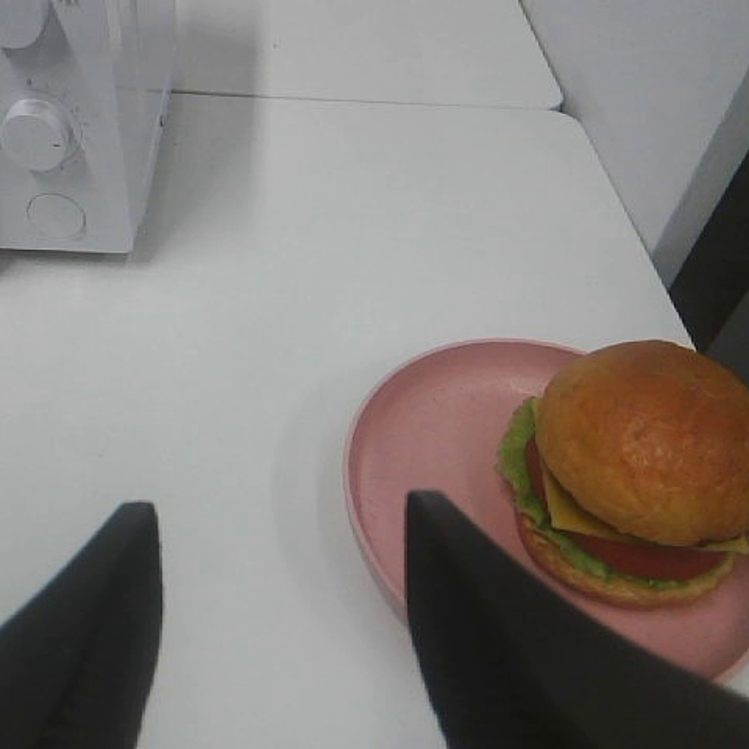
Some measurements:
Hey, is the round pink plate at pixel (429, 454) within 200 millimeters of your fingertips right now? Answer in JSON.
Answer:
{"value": false}
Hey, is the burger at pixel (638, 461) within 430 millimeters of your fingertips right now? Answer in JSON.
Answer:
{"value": true}
